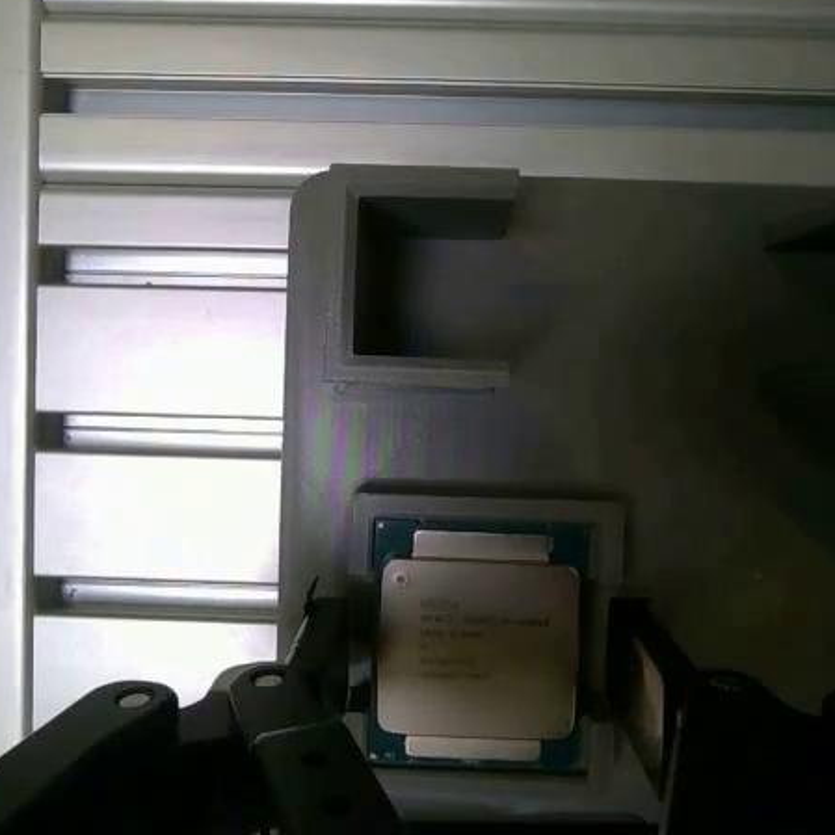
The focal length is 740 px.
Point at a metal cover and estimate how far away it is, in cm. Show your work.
Position in the image: (477, 659)
Edge pixels: (378, 646), (577, 653)
Span in the image = √((577 - 378)² + (653 - 646)²) = 199 px
Actual span ≈ 4.2 cm
Depth = focal length × actual span / span in the image = 740 × 4.2 / 199 = 15.6 cm
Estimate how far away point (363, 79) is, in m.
0.17
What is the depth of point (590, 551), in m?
0.16
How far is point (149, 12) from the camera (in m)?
0.17
